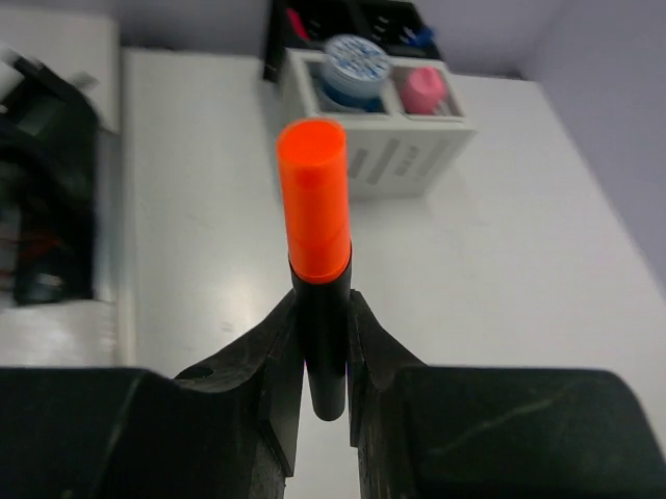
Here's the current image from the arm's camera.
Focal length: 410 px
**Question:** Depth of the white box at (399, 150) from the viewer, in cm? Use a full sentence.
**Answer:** The white box at (399, 150) has a depth from the camera of 44.0 cm.

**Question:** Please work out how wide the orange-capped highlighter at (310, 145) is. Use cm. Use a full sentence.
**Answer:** The estimated width of the orange-capped highlighter at (310, 145) is 1.5 cm.

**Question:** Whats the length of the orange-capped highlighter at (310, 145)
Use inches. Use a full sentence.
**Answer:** In the real world, the longest dimension of the orange-capped highlighter at (310, 145) is about 1.6 in.

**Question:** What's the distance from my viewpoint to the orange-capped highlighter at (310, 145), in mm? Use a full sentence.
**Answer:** The orange-capped highlighter at (310, 145) is at a depth of 88 mm.

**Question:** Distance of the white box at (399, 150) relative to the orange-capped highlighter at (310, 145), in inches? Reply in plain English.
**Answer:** Straight-line distance, the orange-capped highlighter at (310, 145) to the white box at (399, 150): 14.5 in.

